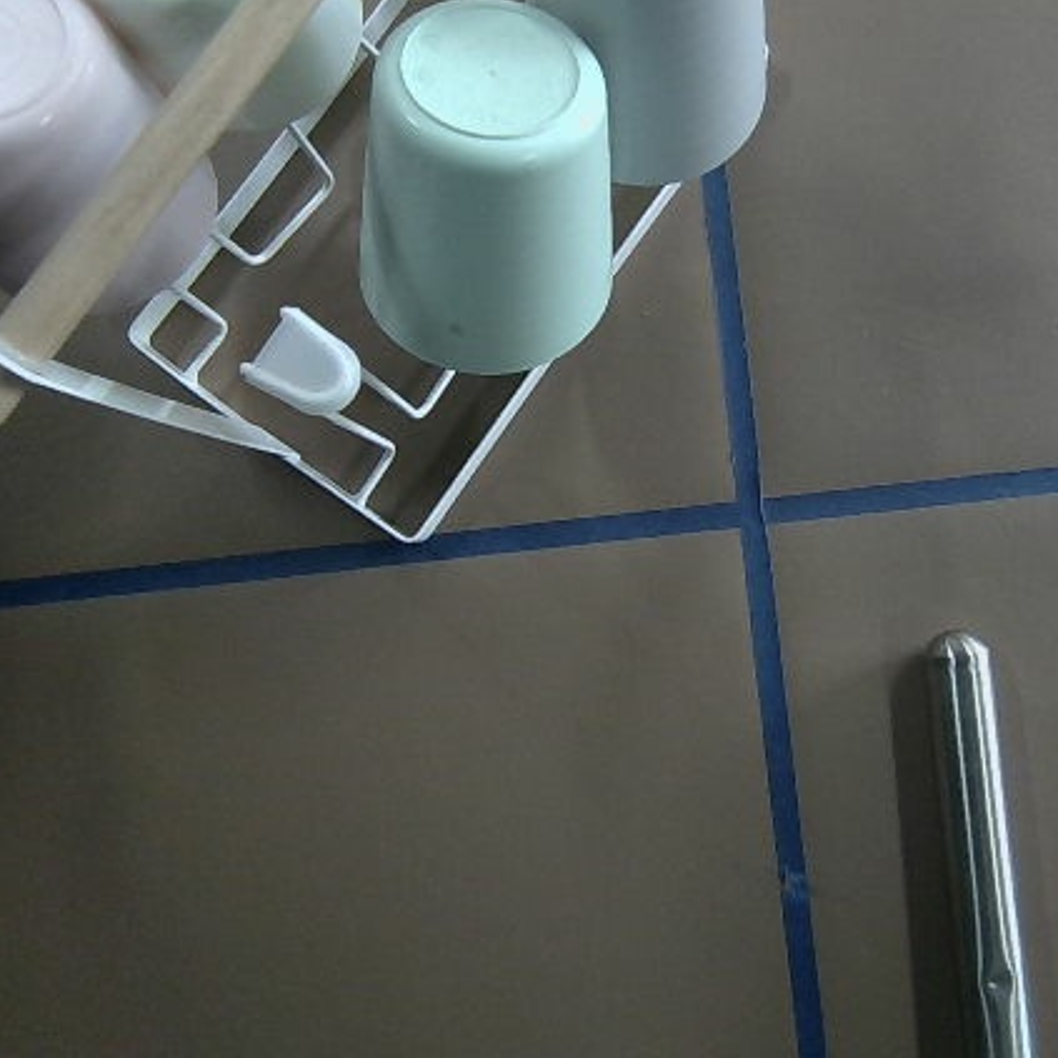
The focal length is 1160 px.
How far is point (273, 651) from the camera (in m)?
0.421
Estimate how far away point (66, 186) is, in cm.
29.9
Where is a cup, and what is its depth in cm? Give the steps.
Pixel: (486, 193)
Endpoints: (363, 186), (609, 186)
Apparent size = 609 − 363 = 246 px
Physical size ≈ 6.3 cm
Depth = focal length × physical size / apparent size = 1160 × 6.3 / 246 = 29.7 cm
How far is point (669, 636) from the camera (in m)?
0.423
